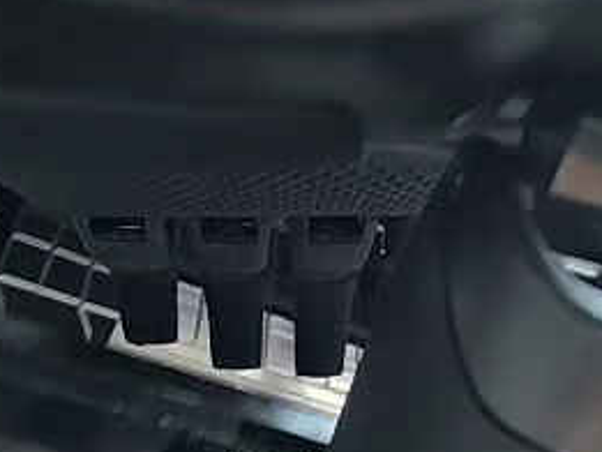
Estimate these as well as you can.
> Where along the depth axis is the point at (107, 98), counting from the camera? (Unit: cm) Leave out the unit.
6.2
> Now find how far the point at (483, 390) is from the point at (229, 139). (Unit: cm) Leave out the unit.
3.3
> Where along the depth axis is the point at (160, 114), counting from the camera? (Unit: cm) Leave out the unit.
6.4
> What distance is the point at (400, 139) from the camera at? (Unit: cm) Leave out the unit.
6.6
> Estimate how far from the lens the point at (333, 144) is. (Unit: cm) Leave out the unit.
6.8
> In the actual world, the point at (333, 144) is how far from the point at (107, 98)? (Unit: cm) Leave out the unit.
2.1
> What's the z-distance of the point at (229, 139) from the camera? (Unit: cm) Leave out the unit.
6.8
